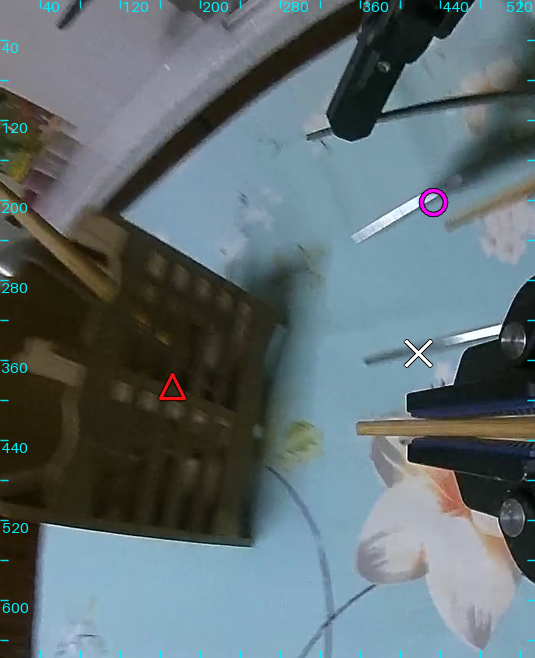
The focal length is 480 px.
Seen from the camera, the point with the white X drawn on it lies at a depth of 21.5 centimeters.
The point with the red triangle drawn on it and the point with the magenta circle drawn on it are 17.0 centimeters apart.
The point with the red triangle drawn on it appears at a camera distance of 22.8 centimeters.
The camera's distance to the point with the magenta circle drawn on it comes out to 24.9 centimeters.
